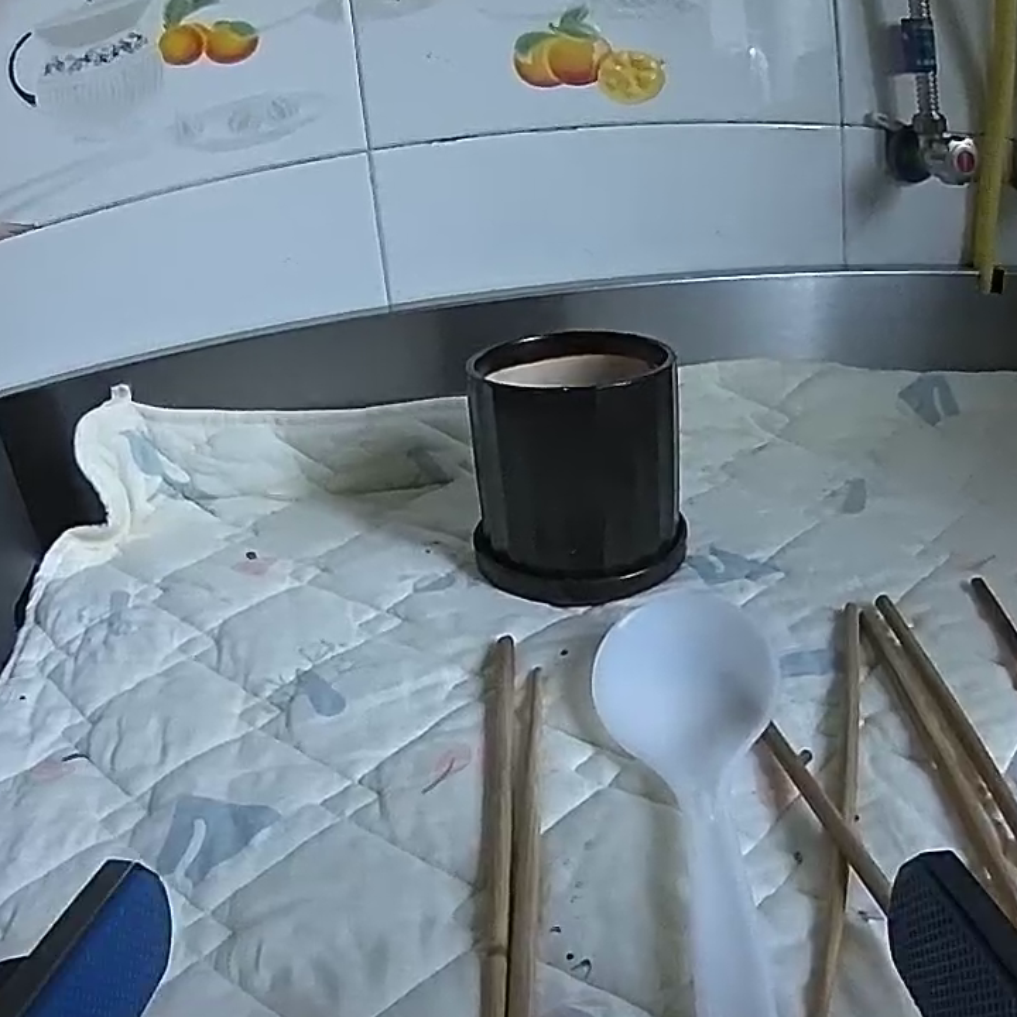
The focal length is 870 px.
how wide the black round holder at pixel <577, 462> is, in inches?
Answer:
4.0 inches
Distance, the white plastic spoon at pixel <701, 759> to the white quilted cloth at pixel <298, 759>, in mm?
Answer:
161 millimetres
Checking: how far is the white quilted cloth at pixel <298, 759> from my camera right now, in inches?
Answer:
13.6 inches
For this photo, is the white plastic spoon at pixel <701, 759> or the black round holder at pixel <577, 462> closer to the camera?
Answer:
The white plastic spoon
